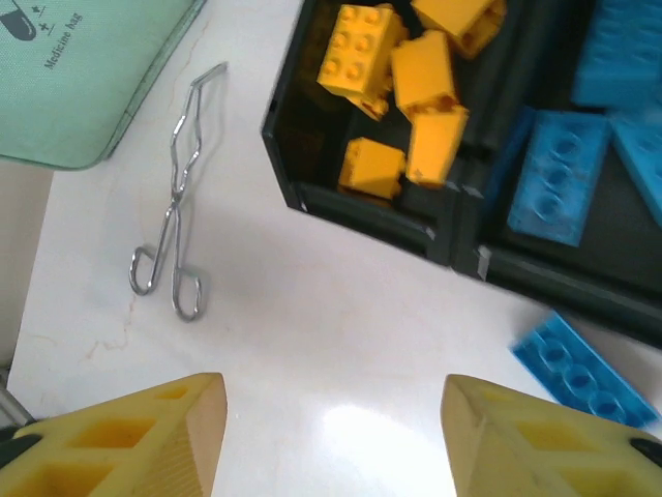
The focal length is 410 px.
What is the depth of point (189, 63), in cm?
38.3
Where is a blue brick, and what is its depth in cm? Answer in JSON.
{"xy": [637, 142], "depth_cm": 19.4}
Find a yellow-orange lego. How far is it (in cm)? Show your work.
Location: (421, 61)
Opposite edges: (416, 39), (428, 111)
Apparent size = √((428 − 416)² + (111 − 39)²) = 73 px
Physical size ≈ 4.3 cm
Distance = focal length × physical size ÷ apparent size = 410 × 4.3 ÷ 73 = 24.2 cm
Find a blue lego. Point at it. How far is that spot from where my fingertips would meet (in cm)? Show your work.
Where the fingertips would meet: pixel (334, 394), depth ≈ 9.4 cm
Blue lego: pixel (562, 170), depth ≈ 20.7 cm
Ahead = object depth − fingertip depth = 20.7 − 9.4 = 11.3 cm
Right of the fingertips ≈ 11.9 cm
Down from the fingertips ≈ -7.4 cm
Total distance = √(ahead² + right² + down²) = √(11.3² + 11.9² + (-7.4)²) = 18.0 cm
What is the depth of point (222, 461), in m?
0.342
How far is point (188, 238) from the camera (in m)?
0.373
